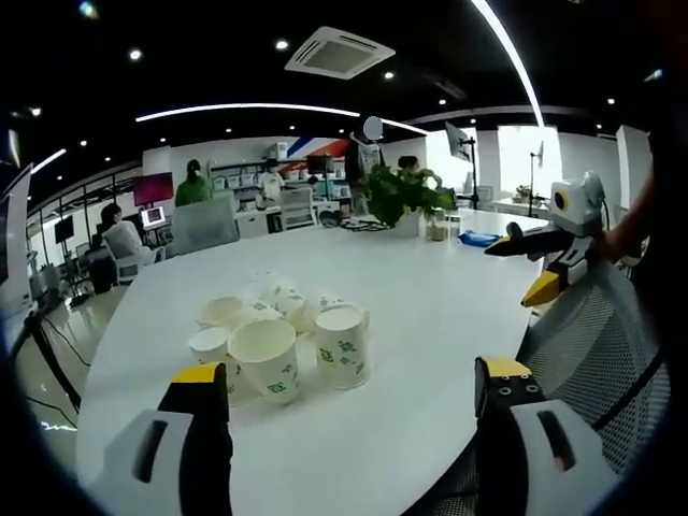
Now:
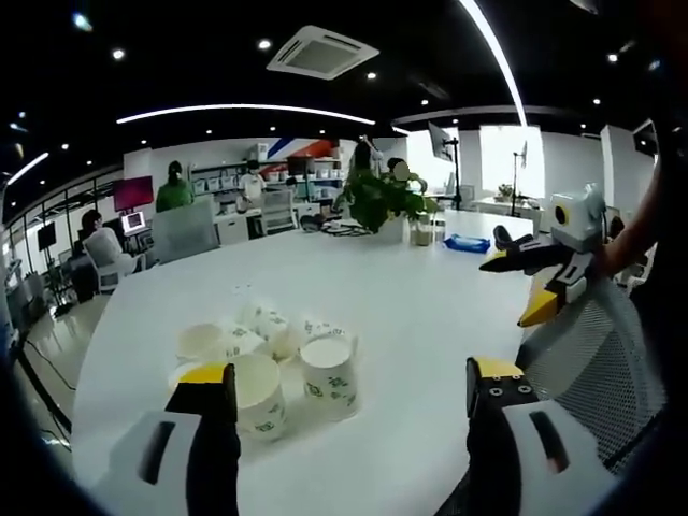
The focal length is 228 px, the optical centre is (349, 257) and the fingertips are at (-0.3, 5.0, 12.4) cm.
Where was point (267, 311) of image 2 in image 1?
[286, 289]
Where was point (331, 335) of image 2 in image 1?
[344, 307]
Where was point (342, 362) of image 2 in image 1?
[352, 327]
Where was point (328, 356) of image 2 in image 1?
[340, 322]
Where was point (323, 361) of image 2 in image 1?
[334, 326]
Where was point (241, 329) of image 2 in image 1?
[261, 304]
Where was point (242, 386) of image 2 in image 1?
[259, 346]
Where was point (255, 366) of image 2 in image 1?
[271, 328]
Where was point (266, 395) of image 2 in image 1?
[280, 351]
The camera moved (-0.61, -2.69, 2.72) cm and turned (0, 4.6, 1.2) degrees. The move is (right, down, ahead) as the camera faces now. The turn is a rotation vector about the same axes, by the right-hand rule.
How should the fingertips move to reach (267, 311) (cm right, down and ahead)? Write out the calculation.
In image 1: (286, 289)
Lens distortion: too large to triangulate
Depth by eye: about 32.1 cm
Right of the camera: about -12.4 cm
Down from the camera: about 8.1 cm
Offset = (right, down, depth) - fingertips = (-12.4, 8.1, 32.1) - (-0.3, 5.0, 12.4) = (-12.1, 3.1, 19.7) cm
Between the fingers? no
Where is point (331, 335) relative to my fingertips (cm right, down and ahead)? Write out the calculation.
In image 1: (344, 307)
Lens distortion: too large to triangulate
Depth by eye: about 23.5 cm
Right of the camera: about -2.0 cm
Down from the camera: about 8.4 cm
Offset = (right, down, depth) - fingertips = (-2.0, 8.4, 23.5) - (-0.3, 5.0, 12.4) = (-1.7, 3.4, 11.1) cm
Between the fingers? no
